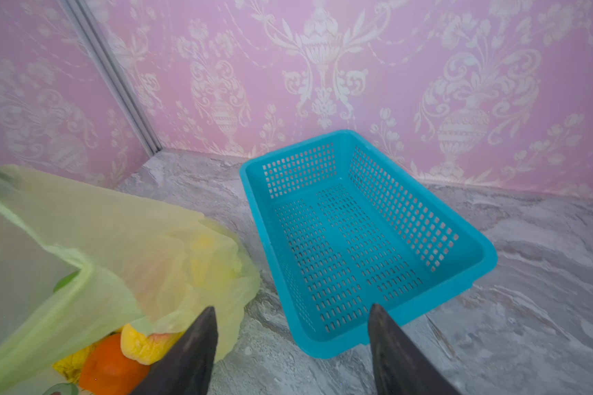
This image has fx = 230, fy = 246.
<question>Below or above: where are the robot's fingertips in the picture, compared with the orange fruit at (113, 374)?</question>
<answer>Above.</answer>
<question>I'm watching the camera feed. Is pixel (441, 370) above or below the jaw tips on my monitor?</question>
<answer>Below.</answer>
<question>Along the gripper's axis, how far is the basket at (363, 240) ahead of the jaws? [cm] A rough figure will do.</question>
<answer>28 cm.</answer>
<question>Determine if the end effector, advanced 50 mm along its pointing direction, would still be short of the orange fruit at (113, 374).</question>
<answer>Yes.</answer>
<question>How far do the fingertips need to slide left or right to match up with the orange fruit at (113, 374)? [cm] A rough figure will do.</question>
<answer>20 cm to the left.</answer>
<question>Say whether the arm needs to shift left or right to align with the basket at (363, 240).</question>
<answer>Right.</answer>
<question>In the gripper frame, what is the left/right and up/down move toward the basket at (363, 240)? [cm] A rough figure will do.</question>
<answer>14 cm to the right and 19 cm down.</answer>
